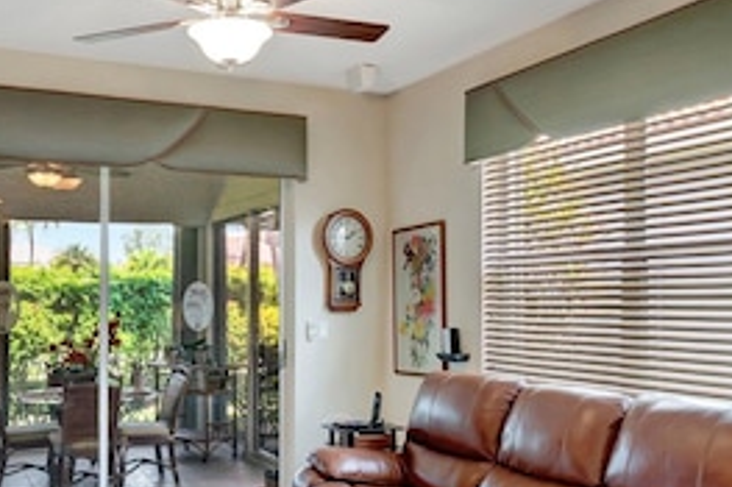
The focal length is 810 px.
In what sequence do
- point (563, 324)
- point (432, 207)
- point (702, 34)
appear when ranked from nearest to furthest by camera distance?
point (702, 34) < point (563, 324) < point (432, 207)

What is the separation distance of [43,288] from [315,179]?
1.87 metres

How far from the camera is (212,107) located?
4.96 m

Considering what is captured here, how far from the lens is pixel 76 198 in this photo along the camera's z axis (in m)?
4.74

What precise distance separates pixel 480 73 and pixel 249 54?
195 cm

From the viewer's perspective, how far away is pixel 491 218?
4708 mm

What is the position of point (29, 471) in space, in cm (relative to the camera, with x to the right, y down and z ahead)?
(-216, 146, 484)

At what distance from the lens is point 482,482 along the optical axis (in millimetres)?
3625

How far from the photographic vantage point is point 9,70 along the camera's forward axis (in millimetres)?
4406

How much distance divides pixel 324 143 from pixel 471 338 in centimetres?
163

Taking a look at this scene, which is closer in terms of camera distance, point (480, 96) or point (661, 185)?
point (661, 185)

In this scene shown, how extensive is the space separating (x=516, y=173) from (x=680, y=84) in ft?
3.78

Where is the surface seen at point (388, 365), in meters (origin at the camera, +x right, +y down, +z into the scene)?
(0.13, 0.84, 5.47)

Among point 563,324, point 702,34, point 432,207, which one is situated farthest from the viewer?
point 432,207

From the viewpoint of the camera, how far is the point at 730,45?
132 inches

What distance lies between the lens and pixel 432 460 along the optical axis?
13.0 ft

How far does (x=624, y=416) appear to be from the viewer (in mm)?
3261

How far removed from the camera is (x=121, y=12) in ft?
12.8

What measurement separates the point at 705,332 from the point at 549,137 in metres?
1.25

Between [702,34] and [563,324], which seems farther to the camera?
[563,324]

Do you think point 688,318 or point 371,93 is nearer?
point 688,318

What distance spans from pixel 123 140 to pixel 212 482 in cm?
236

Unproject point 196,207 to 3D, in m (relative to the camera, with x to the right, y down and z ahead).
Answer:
(-1.12, -0.23, 5.18)
